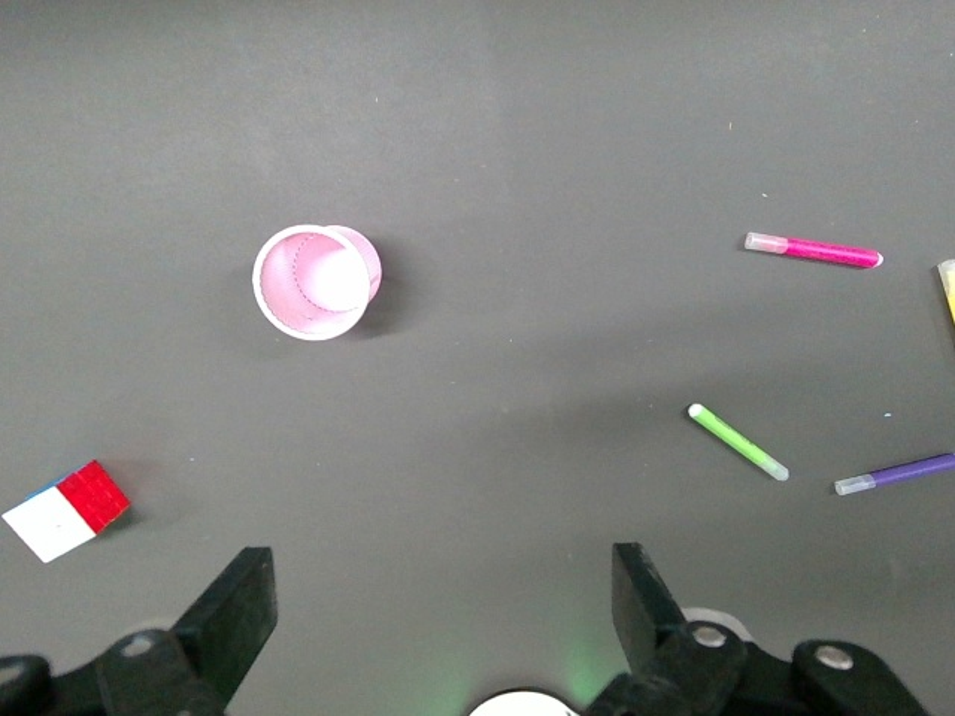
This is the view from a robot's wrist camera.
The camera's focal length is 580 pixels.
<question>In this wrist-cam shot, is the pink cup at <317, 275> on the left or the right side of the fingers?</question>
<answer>Left, judging by the image.</answer>
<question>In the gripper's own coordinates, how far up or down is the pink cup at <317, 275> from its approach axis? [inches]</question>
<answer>Go 4.4 in up.</answer>
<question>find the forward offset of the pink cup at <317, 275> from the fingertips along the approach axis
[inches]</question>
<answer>Looks like 15.1 in.</answer>
